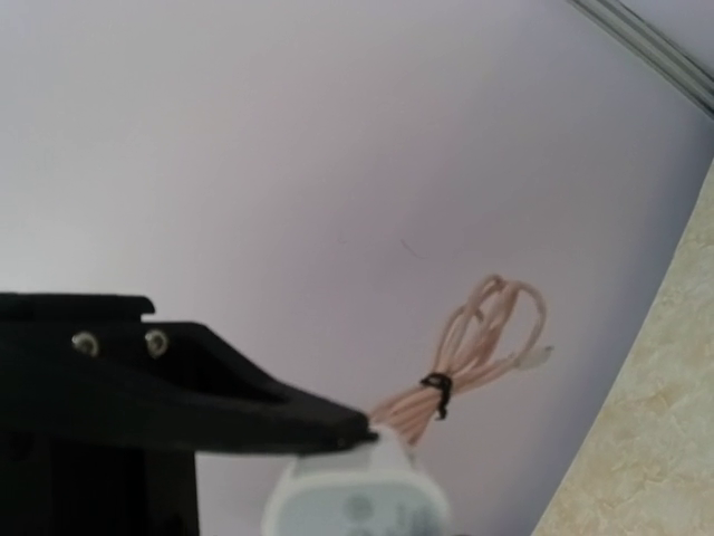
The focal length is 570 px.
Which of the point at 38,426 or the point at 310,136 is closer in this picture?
the point at 38,426

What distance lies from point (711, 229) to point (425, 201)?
34.9 cm

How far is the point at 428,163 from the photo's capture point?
65.6cm

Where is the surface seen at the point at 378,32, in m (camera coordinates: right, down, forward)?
(0.032, -0.279, 0.646)

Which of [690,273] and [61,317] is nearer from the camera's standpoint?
[61,317]

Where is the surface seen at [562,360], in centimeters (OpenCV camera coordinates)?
(26.4, 11.5, 68.3)

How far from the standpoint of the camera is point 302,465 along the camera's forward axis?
8.9 centimetres

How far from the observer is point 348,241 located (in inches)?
25.25

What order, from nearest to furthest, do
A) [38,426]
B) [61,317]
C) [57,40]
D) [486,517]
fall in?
[38,426], [61,317], [57,40], [486,517]

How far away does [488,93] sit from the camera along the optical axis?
0.668 m

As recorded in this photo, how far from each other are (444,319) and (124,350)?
0.556m

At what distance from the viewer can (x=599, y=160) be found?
0.691m

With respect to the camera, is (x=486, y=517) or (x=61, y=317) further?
(x=486, y=517)

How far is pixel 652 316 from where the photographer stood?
2.104ft

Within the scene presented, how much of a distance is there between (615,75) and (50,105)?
0.705 m

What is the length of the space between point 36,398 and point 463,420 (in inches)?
24.27

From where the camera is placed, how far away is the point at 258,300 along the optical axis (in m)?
0.626

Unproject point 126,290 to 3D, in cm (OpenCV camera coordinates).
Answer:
(-24.8, 2.5, 60.4)

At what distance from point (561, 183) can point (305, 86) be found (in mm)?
335

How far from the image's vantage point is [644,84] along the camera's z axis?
2.309 ft

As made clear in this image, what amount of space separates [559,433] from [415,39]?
0.519 m

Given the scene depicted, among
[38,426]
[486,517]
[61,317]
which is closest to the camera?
[38,426]

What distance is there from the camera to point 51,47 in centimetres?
58.8
